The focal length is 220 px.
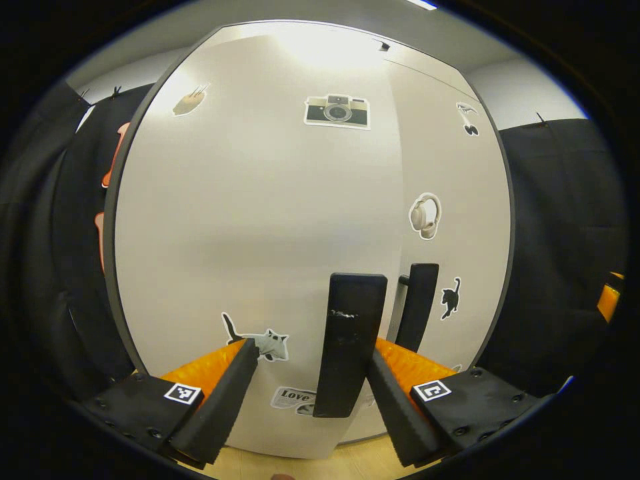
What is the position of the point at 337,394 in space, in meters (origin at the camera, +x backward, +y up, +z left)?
(-0.111, -0.121, -0.015)

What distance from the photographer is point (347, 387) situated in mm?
111

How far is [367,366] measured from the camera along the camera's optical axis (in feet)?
0.368

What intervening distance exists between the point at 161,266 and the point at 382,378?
18.7 cm

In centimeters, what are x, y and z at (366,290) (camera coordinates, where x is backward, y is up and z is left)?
(-11.3, -3.1, -2.6)

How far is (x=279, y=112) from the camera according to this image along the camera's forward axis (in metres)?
0.153

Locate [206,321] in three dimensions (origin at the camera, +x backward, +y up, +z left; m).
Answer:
(-0.146, -0.076, 0.093)

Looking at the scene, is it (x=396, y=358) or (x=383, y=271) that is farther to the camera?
(x=383, y=271)

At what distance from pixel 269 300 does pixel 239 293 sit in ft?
0.077

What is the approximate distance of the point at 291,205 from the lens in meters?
0.152

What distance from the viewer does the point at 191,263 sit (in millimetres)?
146

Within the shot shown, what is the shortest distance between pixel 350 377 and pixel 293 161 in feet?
0.588

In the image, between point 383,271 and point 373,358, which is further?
point 383,271

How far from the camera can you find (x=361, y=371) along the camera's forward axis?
11.2 cm

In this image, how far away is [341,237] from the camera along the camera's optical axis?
0.507 feet

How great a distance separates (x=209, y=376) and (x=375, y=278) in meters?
0.111

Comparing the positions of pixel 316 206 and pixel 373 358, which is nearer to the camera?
pixel 373 358

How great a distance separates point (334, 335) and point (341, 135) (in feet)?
0.545

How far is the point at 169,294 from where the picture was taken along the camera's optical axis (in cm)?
14.4

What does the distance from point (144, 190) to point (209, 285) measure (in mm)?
119

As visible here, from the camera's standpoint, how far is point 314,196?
0.153 metres
